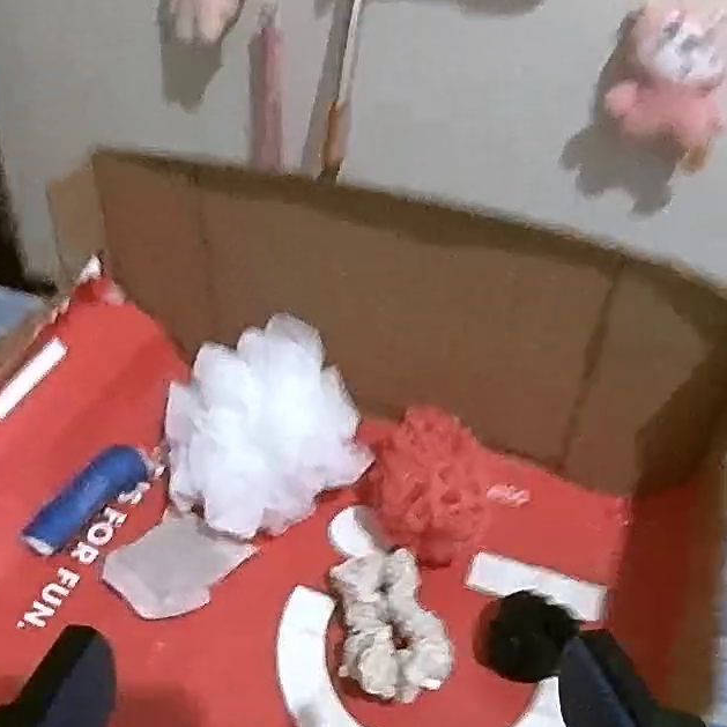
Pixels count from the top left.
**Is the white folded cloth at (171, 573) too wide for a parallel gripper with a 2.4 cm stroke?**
Yes.

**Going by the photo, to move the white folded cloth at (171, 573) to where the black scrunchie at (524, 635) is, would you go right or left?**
right

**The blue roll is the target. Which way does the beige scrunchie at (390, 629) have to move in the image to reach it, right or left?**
left

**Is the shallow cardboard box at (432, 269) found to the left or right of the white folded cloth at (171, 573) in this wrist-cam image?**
right

